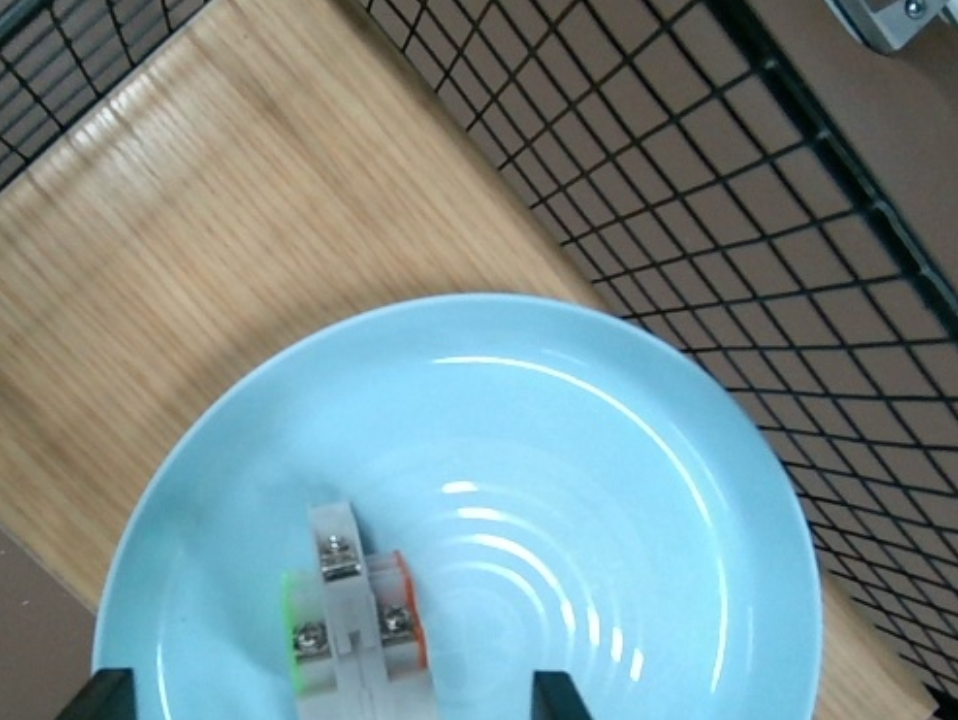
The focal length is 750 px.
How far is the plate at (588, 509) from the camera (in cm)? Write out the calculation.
Physical span ≈ 18.2 cm
Opposite edges: (104, 597), (818, 588)
Span in pixels = √((818 - 104)² + (597 - 588)²) = 714 px
Depth = focal length · physical span / span in pixels = 750 · 18.2 / 714 = 19.1 cm
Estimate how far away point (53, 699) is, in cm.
34.1
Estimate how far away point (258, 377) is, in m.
0.172
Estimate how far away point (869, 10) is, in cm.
36.0
